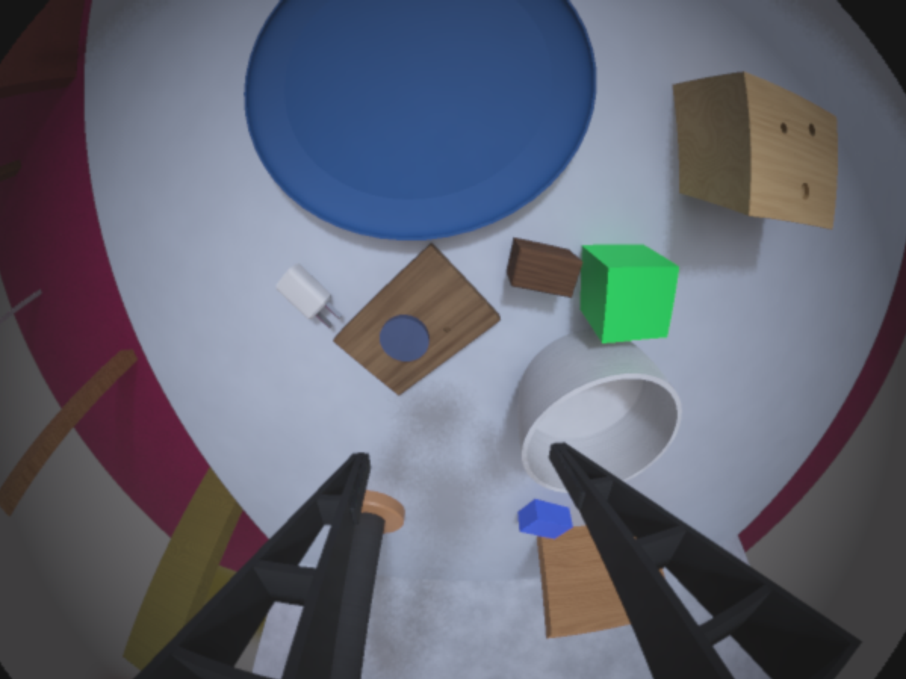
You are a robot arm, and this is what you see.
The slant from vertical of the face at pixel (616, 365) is 1°.
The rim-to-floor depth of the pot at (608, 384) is 6.2 centimetres.
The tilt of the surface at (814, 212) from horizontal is 0°.
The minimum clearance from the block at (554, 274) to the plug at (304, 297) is 13.0 centimetres.
